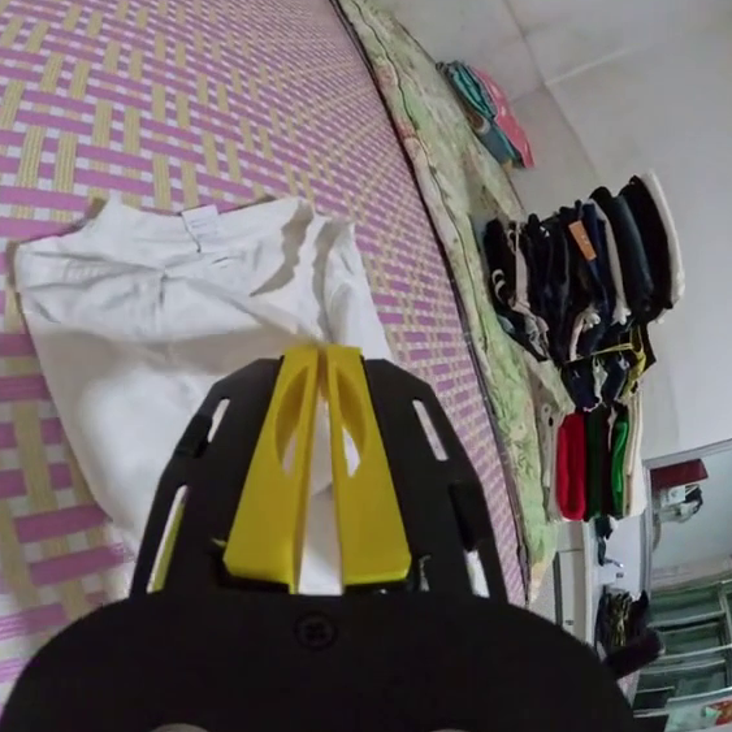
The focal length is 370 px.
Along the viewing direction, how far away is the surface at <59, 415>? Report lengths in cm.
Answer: 16.7 cm
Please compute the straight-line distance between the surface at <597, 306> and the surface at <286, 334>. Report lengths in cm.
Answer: 78.6 cm
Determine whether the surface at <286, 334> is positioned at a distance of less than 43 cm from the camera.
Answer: yep
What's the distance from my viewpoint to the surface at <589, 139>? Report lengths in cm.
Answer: 180.1 cm
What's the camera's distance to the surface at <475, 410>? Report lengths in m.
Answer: 0.690 m
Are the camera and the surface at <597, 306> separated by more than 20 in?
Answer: yep
